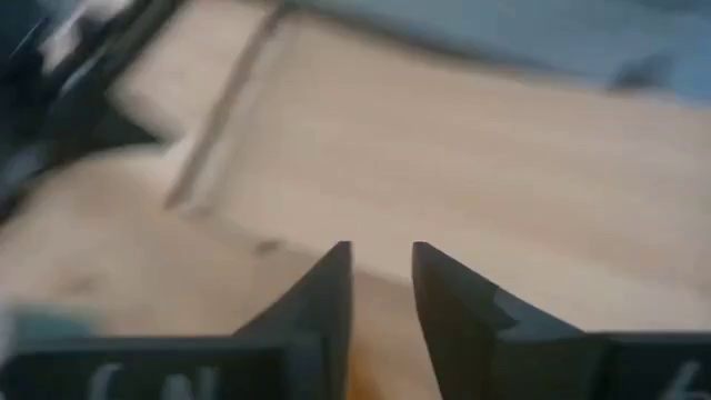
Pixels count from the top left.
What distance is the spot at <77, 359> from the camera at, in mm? 34 mm.
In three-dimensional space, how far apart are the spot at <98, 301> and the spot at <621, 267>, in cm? 60.6 cm.
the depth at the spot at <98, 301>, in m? 0.452 m.
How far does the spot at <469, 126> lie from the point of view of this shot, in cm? 44.4 cm.
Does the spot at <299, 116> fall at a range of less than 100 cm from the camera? Yes.
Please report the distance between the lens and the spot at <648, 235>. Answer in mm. 368 mm.
